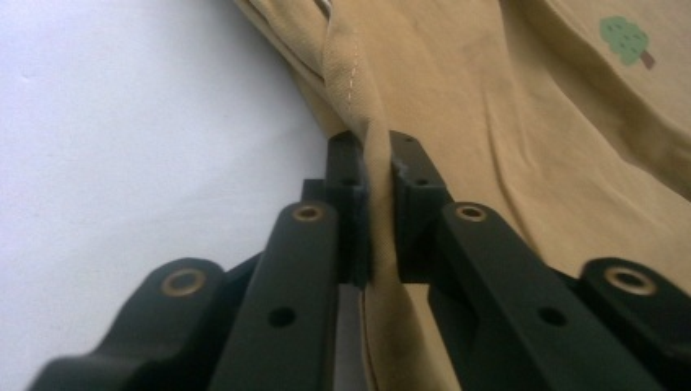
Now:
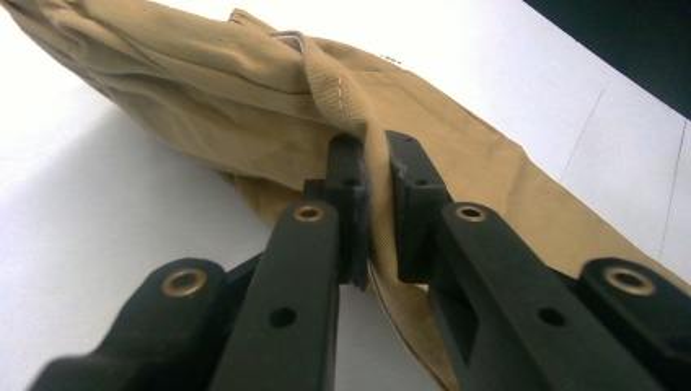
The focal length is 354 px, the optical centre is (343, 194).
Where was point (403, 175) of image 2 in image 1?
on the gripper
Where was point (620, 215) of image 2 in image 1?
out of view
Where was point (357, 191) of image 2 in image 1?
on the gripper
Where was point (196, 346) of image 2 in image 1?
on the gripper
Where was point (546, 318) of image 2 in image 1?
on the gripper
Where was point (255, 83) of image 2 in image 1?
moved
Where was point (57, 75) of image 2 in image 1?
out of view
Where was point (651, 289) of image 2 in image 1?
on the gripper
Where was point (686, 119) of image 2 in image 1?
out of view
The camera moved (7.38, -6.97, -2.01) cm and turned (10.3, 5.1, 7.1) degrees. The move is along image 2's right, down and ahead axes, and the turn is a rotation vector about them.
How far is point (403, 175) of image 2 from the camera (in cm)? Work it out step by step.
In image 1: it moves with the camera, so can't triangulate
Depth by eye ≈ 9.2 cm
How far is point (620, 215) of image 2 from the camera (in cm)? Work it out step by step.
In image 1: out of view, so can't triangulate
Depth by eye ≈ 27.4 cm
